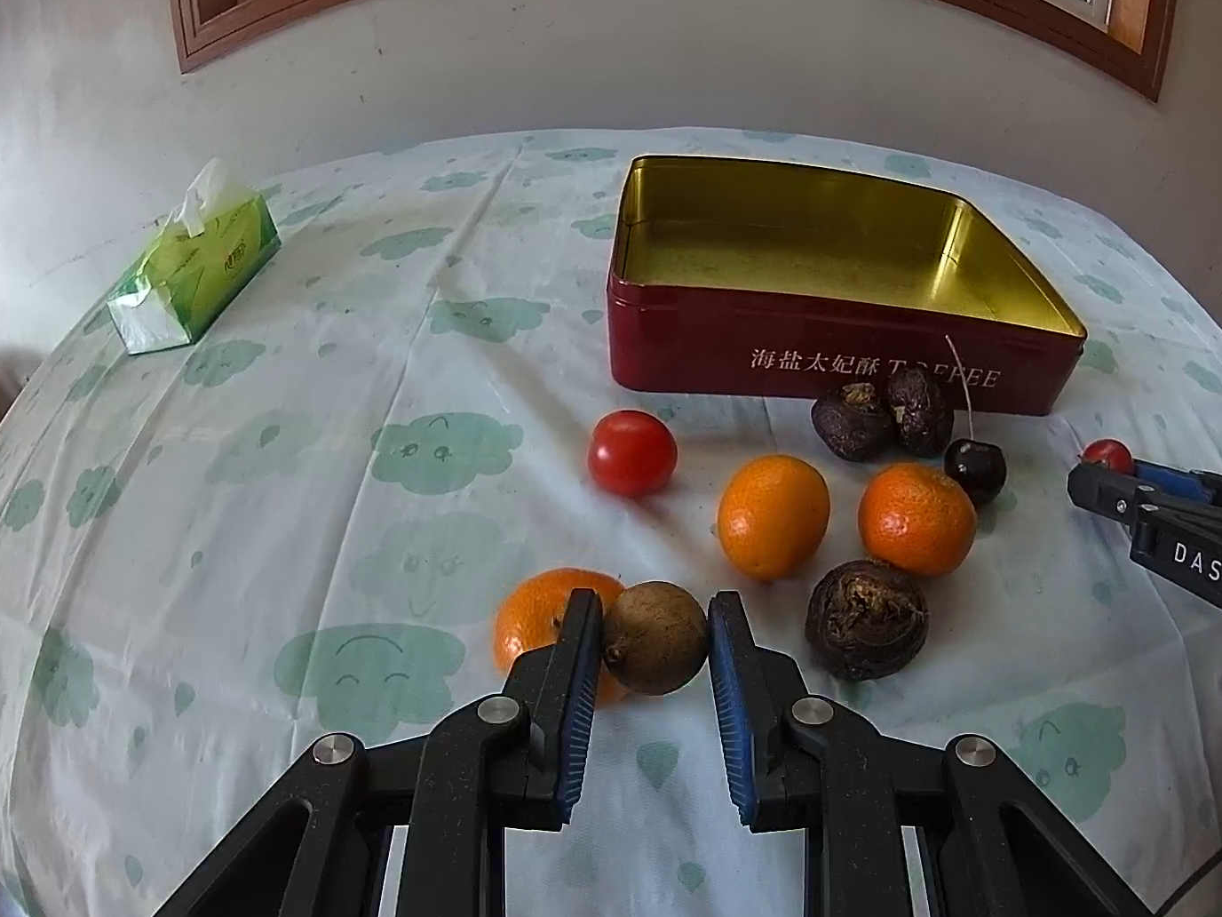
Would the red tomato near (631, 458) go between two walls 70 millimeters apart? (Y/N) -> Y
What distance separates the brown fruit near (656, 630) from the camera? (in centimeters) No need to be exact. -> Close to 11 centimeters.
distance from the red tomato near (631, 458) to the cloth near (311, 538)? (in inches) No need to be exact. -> 5 inches or so.
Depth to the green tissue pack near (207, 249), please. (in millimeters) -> Looks like 271 millimeters.
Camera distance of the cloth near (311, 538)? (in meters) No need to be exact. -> The camera is 0.18 meters from the cloth near (311, 538).
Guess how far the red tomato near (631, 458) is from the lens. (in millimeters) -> 182 millimeters or so.
